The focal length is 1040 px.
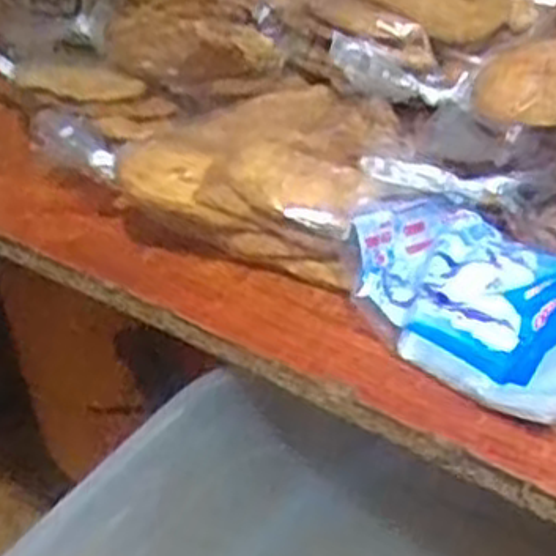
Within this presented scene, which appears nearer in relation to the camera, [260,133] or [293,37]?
[260,133]

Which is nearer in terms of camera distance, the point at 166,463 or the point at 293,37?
the point at 166,463

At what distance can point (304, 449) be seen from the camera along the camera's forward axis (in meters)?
0.543

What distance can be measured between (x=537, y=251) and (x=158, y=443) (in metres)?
0.211

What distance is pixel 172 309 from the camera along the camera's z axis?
54.3cm

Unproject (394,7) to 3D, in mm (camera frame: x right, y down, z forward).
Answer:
(71, -164, 634)

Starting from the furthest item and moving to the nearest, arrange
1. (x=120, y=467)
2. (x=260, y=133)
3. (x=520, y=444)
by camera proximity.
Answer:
(x=260, y=133) → (x=120, y=467) → (x=520, y=444)

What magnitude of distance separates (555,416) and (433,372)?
2.61 inches

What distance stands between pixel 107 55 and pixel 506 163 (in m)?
0.283

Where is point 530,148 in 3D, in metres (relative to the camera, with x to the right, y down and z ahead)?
(0.129, -0.066, 0.527)

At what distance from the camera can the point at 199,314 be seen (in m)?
0.534

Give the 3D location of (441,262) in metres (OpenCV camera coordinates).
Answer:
(0.081, -0.008, 0.510)

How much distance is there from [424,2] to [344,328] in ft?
0.751

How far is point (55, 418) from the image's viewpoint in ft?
4.258

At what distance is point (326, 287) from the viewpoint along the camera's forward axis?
534 millimetres

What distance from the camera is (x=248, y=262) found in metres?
0.556

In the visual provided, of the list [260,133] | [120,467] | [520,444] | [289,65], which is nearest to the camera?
[520,444]

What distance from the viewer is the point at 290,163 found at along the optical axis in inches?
21.82

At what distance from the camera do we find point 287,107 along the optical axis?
597 mm

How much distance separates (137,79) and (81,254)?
0.472ft

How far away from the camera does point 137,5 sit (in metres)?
0.671

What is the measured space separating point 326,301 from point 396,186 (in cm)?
7.0
